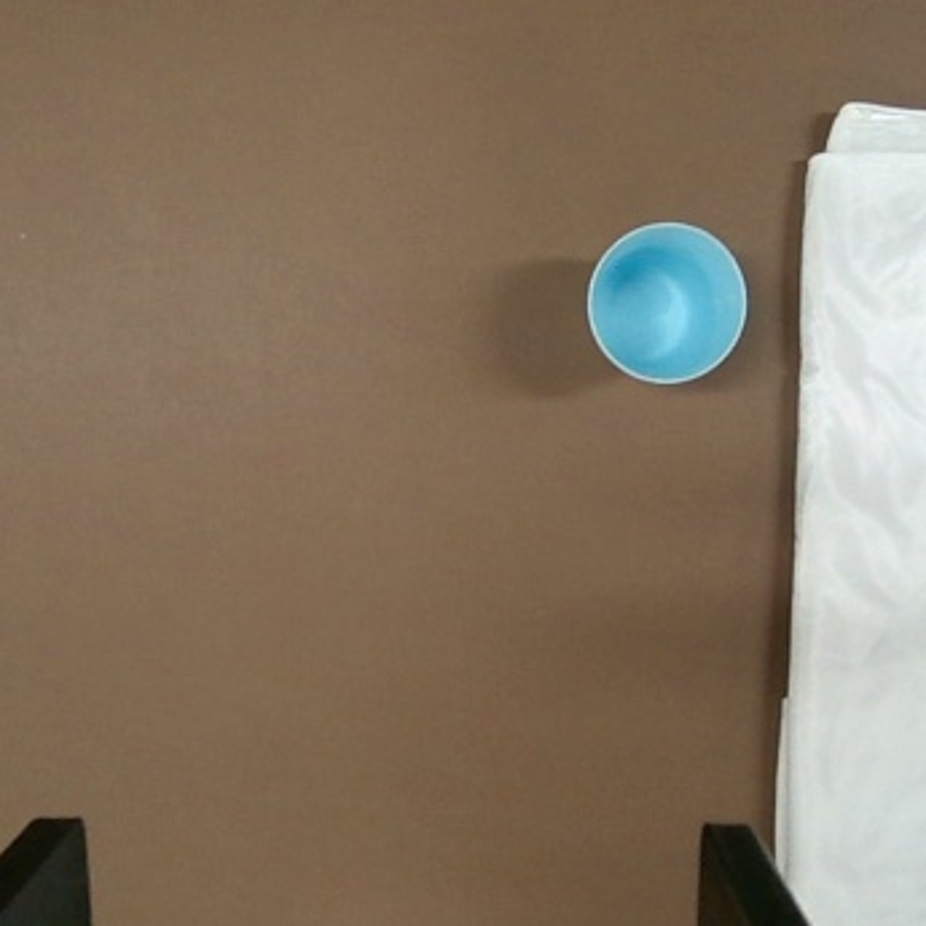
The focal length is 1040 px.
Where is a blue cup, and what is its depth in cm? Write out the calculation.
Pixel: (669, 299)
Opposite edges: (666, 224), (666, 382)
Size in the image = 382 − 224 = 158 px
Real size ≈ 8.3 cm
Depth = focal length × real size ÷ size in the image = 1040 × 8.3 ÷ 158 = 54.6 cm
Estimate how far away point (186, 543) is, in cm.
60.5
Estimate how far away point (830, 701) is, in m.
0.594
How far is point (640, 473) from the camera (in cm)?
59.5
